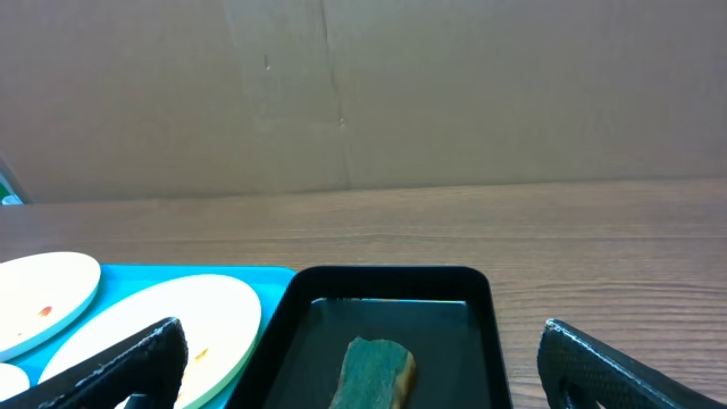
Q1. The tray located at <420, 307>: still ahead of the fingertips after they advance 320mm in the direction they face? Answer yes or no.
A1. No.

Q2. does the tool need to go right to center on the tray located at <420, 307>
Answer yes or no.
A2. Yes.

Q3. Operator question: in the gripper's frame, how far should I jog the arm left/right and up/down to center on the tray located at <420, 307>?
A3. Right: 58mm, down: 172mm.

